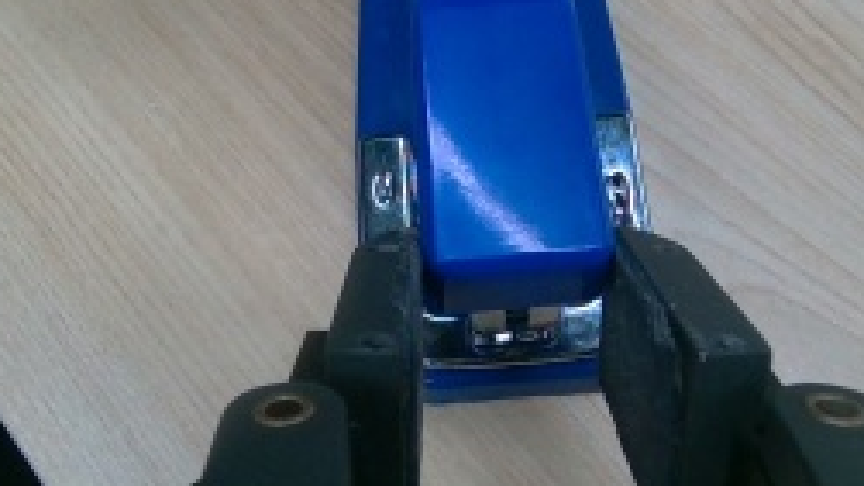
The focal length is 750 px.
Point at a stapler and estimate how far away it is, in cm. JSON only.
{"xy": [497, 125], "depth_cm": 9.4}
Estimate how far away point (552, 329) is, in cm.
11.1
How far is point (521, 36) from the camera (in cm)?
9.8
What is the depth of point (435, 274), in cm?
9.2
